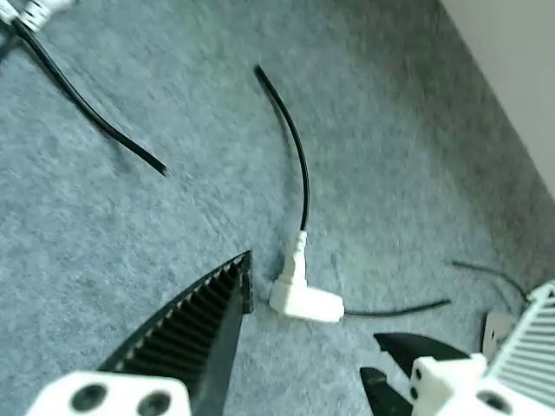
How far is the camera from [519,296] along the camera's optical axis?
1.362 ft

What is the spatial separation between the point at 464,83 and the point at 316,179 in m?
0.195

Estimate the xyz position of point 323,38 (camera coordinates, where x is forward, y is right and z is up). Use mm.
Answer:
(318, 37, 138)

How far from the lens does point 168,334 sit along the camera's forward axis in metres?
0.092

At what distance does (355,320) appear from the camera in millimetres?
327

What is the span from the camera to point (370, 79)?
337 mm

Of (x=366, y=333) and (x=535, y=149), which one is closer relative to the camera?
(x=366, y=333)

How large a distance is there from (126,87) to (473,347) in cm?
38.3

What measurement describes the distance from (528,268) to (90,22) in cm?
46.2

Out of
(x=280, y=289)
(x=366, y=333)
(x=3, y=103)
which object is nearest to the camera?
(x=3, y=103)

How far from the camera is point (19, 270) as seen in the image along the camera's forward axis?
0.755 ft

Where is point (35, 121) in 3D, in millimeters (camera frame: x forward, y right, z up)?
(234, -144, 52)

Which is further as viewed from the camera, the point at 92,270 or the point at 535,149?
the point at 535,149

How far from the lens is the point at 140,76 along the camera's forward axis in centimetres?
25.8

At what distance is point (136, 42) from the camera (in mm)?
258

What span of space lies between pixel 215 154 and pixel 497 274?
1.028 ft

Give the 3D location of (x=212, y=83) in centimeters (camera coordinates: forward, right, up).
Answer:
(27.9, -4.6, 8.9)

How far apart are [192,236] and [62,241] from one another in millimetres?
79

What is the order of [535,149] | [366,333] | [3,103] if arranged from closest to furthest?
[3,103], [366,333], [535,149]

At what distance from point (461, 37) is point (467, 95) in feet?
0.187

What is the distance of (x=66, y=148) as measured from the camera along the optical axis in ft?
0.789

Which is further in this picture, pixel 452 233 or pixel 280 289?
pixel 452 233

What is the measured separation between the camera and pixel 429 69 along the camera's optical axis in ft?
1.200
